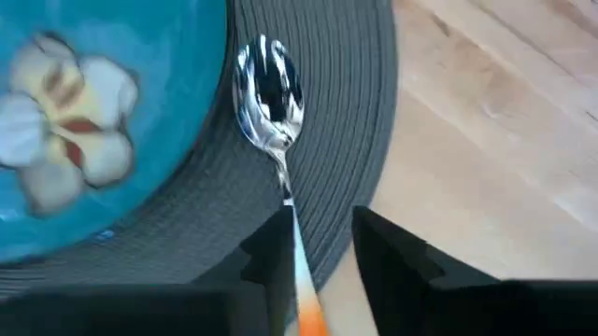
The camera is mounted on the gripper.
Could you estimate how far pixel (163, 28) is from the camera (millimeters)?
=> Depth: 153 millimeters.
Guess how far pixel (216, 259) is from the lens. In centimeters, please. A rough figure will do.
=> The camera is 15 centimeters from pixel (216, 259).
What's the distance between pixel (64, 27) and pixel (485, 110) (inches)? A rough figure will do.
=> Around 9 inches, point to point.
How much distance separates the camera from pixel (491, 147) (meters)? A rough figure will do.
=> Somewhere near 0.16 meters.
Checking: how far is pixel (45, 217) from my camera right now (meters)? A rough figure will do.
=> Pixel (45, 217) sits about 0.15 meters away.
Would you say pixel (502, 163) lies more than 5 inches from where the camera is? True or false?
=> true
